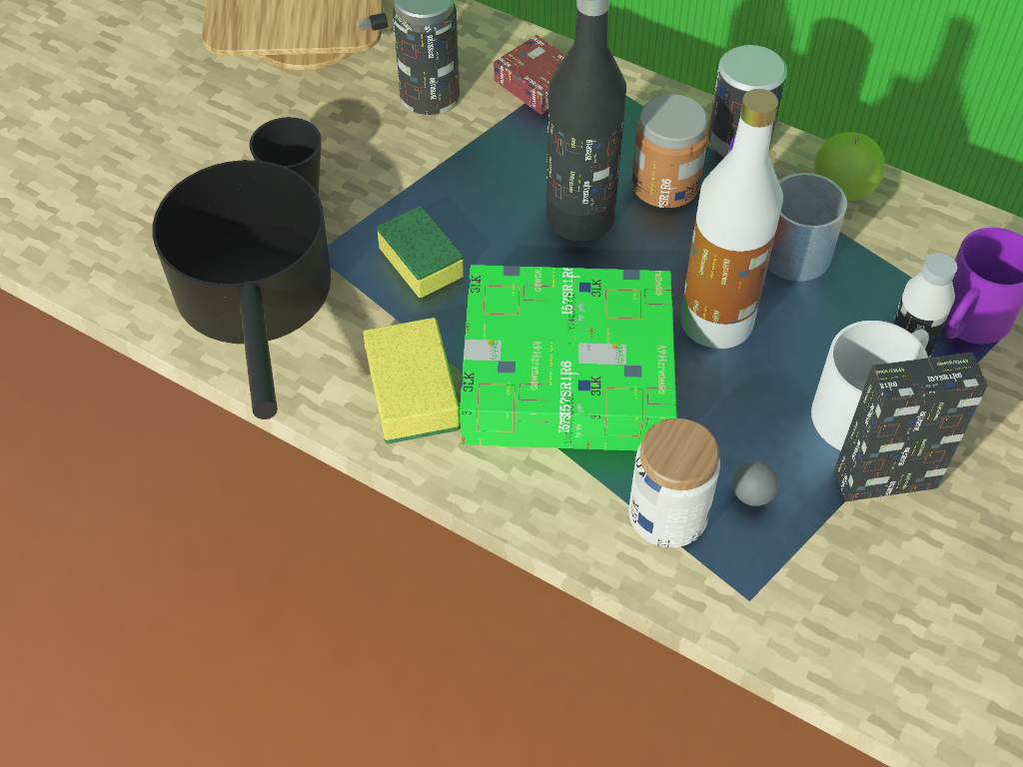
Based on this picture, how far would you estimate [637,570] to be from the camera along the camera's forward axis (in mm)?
1240

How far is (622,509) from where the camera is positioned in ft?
4.190

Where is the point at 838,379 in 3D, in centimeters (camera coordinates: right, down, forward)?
(30.0, -0.4, 125.1)

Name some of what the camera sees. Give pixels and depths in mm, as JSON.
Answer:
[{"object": "bottle", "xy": [928, 299], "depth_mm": 1290}, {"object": "ball", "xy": [755, 482], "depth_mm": 1248}]

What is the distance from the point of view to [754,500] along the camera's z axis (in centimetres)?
125.5

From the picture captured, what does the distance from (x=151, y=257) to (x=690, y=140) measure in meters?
0.585

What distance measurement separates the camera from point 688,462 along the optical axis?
1172 millimetres

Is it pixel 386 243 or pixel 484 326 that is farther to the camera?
pixel 386 243

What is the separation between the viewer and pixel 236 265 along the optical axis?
1.446 m

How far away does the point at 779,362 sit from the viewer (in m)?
1.378

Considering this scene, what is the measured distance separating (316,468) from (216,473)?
0.571 feet

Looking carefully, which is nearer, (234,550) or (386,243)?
(386,243)

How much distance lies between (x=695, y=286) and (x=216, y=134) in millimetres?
601

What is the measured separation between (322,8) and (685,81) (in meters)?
0.598

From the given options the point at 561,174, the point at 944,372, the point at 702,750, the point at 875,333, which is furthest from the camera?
the point at 702,750

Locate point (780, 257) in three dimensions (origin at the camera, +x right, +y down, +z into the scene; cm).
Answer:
(28.1, -13.2, 142.1)

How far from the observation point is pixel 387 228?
1436 mm

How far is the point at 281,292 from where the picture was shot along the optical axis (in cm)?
134.1
